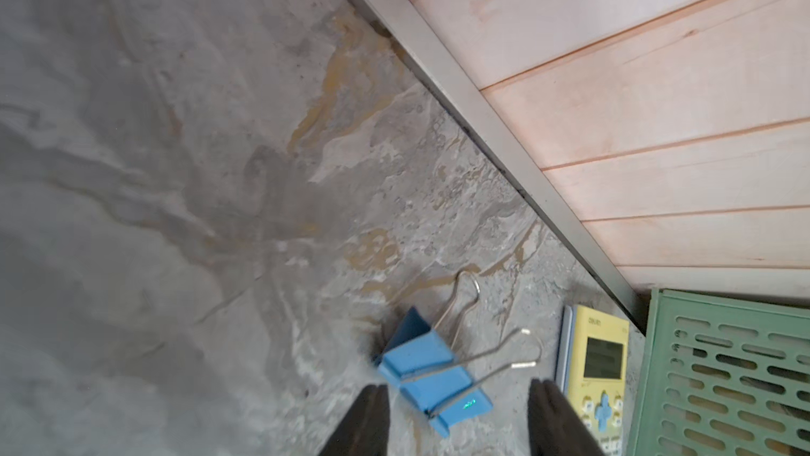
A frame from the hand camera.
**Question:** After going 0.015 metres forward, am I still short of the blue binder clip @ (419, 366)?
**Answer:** Yes.

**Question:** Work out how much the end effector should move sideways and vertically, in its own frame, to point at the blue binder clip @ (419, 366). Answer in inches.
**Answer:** Left 0.6 inches, then down 1.3 inches.

